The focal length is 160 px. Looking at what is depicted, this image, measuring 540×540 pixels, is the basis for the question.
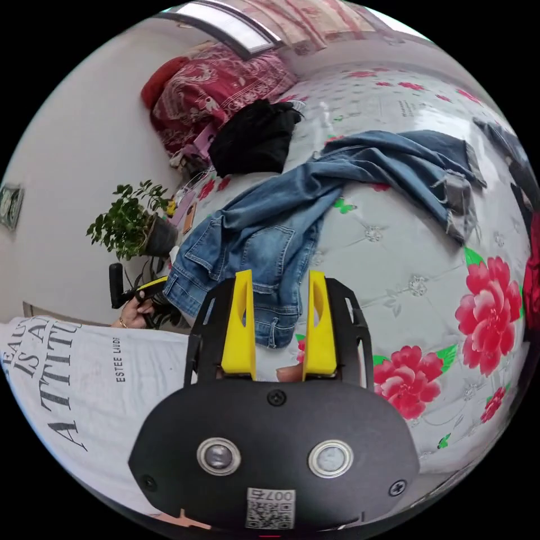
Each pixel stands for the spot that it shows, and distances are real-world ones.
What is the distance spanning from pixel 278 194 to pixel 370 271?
21.9 cm

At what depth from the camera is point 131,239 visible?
1.612 feet

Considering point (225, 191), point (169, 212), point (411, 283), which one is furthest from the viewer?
point (169, 212)

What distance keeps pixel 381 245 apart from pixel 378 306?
89mm

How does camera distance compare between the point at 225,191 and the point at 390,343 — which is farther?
the point at 225,191

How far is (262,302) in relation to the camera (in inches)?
10.83

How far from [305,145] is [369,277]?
0.407 m

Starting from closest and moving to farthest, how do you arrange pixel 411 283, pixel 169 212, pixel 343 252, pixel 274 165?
pixel 411 283
pixel 343 252
pixel 274 165
pixel 169 212

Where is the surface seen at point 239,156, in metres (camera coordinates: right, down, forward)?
(-0.103, -0.399, 0.434)

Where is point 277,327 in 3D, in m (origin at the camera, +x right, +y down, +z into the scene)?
(0.011, 0.082, 0.252)

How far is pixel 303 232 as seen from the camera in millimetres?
264

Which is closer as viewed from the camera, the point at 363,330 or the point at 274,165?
the point at 363,330

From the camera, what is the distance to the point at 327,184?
261 mm

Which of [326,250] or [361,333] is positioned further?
[326,250]

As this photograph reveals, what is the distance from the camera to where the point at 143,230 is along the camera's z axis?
51.6cm

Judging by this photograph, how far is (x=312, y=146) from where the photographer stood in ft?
1.110

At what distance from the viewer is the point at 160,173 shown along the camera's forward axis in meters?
0.786

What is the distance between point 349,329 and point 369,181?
0.291 m

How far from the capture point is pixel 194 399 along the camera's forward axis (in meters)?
0.042

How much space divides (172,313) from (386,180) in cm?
122.9

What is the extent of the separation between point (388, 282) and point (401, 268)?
2.9cm

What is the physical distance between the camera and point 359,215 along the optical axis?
22.9cm

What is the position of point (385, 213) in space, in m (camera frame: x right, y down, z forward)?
(0.182, -0.100, 0.202)
